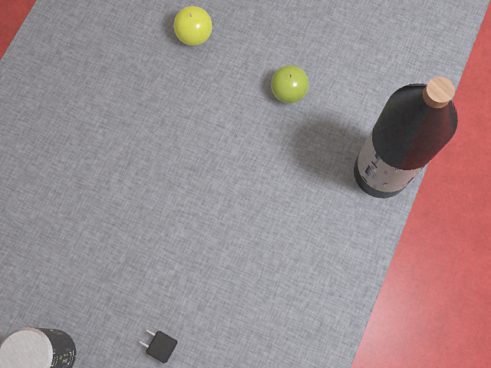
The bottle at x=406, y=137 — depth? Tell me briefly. About 68.0cm.
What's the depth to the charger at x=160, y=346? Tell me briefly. About 84.6cm from the camera.
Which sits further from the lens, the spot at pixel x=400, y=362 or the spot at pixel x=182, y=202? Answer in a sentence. The spot at pixel x=400, y=362 is the more distant one.
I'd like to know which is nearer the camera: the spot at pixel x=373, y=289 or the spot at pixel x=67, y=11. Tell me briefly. The spot at pixel x=373, y=289, by the look of it.
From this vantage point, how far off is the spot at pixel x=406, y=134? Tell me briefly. 67.7cm, roughly.
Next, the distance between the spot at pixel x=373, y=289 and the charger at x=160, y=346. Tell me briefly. Best guess: 32.6cm.
